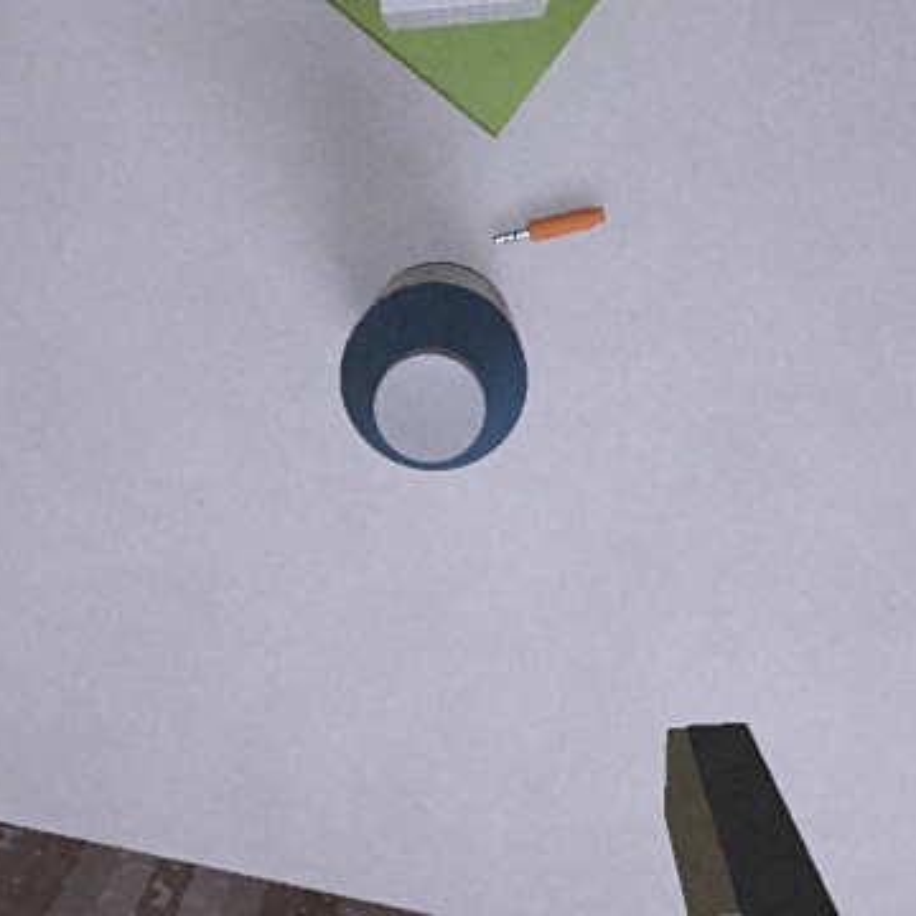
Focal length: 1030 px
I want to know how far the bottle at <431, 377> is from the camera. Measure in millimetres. It's 277 mm away.
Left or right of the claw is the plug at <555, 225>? I'm going with right.
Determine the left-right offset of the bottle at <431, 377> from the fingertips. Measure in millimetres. It comes to 9 mm right.
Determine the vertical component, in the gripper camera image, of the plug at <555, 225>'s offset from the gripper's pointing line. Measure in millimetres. Approximately 8 mm up.
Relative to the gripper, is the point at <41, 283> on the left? yes
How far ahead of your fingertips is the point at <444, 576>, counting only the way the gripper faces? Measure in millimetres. About 297 mm, forward only.
